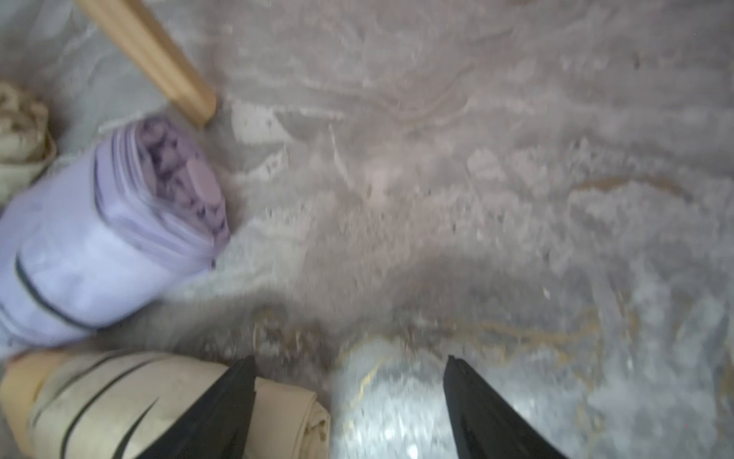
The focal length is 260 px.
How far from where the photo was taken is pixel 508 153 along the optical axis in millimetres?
108

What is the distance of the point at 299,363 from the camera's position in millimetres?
125

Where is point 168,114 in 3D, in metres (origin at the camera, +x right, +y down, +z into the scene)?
(-0.102, -0.058, 0.142)

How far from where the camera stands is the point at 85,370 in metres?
0.111

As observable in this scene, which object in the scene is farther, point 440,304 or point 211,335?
point 211,335

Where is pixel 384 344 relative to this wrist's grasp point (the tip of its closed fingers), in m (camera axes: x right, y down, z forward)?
(0.014, 0.000, 0.022)

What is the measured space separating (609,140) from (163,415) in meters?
0.195

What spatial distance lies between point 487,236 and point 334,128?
0.083 meters

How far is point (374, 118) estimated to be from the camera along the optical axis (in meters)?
0.120

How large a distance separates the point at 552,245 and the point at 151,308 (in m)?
0.201

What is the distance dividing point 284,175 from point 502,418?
0.118m

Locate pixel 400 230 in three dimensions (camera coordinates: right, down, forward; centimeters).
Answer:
(2.2, 0.2, 11.7)

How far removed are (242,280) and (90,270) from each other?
5.8cm

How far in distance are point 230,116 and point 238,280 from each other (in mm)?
80

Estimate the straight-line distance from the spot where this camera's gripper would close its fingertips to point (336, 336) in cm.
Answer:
2.8

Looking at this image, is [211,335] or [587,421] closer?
[587,421]

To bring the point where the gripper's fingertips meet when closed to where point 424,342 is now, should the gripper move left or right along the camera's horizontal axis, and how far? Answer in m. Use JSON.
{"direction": "right", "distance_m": 0.032}

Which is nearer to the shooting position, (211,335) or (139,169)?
(139,169)

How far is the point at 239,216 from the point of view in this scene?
13.3cm

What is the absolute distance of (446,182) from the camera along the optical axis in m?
0.113

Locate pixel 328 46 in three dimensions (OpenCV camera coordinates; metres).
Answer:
(-0.011, -0.082, 0.124)

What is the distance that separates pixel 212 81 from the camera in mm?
137

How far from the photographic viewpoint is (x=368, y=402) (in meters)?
0.118

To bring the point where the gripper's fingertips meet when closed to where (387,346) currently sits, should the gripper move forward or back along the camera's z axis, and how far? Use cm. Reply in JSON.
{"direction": "forward", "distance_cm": 2.2}

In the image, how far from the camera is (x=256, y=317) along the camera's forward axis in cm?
13.0
